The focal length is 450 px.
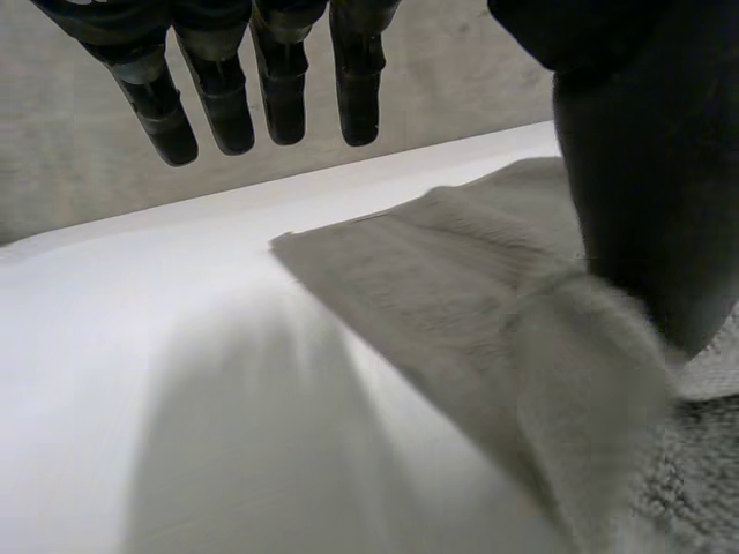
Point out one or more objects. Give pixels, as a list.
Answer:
- towel (461, 290)

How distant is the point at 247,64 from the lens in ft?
1.905

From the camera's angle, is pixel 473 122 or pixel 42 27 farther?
pixel 473 122

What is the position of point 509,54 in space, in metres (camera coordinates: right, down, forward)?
(0.210, -0.342, 0.680)

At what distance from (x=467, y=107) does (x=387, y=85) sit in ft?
0.437

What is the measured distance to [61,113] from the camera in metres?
0.543

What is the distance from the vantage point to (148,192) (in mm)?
603

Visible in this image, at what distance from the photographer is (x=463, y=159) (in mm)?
606

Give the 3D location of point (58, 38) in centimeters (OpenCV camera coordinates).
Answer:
(-35.8, -27.8, 51.6)

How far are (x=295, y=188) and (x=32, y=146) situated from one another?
12.57 inches

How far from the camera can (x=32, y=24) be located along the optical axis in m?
0.505

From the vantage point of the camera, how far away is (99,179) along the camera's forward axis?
58.1 centimetres

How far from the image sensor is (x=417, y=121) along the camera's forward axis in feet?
2.223

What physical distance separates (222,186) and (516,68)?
1.563 ft

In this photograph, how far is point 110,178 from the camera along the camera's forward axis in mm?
584

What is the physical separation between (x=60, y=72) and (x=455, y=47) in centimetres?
51.1
